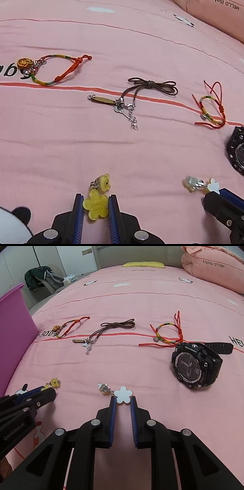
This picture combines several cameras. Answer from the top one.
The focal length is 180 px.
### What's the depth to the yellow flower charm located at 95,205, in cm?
11.5 cm.

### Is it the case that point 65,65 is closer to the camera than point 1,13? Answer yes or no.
Yes.

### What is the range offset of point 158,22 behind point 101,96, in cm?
30.5 cm.

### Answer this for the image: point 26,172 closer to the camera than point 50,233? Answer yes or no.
No.

